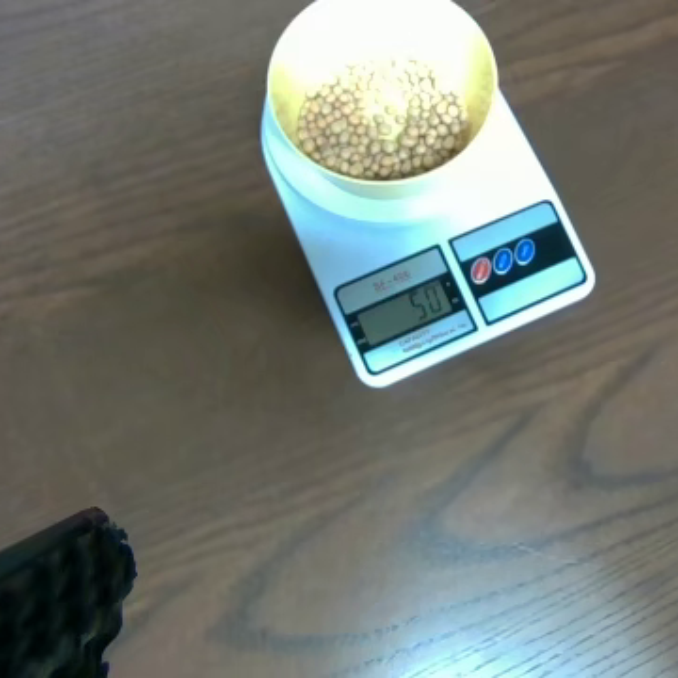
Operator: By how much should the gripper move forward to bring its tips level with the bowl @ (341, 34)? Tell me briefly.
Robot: Something like 31.3 cm.
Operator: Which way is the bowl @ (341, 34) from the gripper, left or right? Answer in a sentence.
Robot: I'd say left.
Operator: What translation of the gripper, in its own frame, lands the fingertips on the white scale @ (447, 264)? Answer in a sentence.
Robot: The fingertips will meet the white scale @ (447, 264) after a gripper-frame move of 1.3 cm to the right, 4.5 cm down and 26.8 cm forward.
